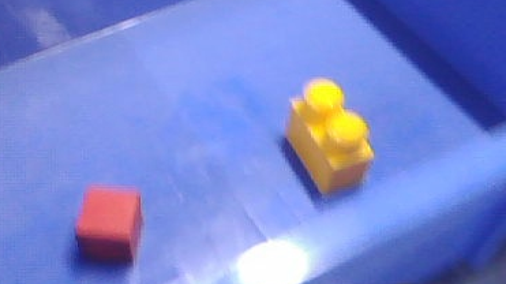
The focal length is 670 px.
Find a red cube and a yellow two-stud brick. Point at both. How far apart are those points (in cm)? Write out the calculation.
Red cube: at (108, 223), depth: about 40.7 cm
Yellow two-stud brick: at (329, 139), depth: about 43.4 cm
Offset in the image plane: about 14.8 cm
Depth offset = 43.4 - 40.7 = 2.7 cm
Straight-line distance = sqrt(offset in the image plane^2 + depth offset^2) = sqrt(14.8^2 + 2.7^2) = 15.0 cm
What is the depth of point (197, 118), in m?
0.51
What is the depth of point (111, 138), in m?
0.50
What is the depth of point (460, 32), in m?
0.51
